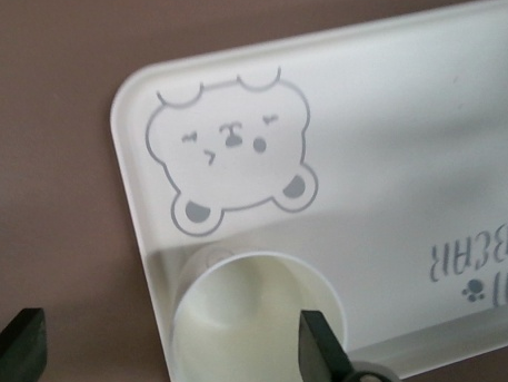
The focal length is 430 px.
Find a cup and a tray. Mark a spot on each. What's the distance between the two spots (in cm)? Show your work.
Cup: at (241, 296), depth ≈ 26.4 cm
Tray: at (387, 143), depth ≈ 27.6 cm
Difference across the image ≈ 13.4 cm
Depth difference = 27.6 − 26.4 = 1.2 cm
Distance = √(difference across the image² + depth difference²) = √(13.4² + 1.2²) = 13.5 cm
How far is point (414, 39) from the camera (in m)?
0.28
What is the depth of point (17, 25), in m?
0.25
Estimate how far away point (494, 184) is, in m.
0.29
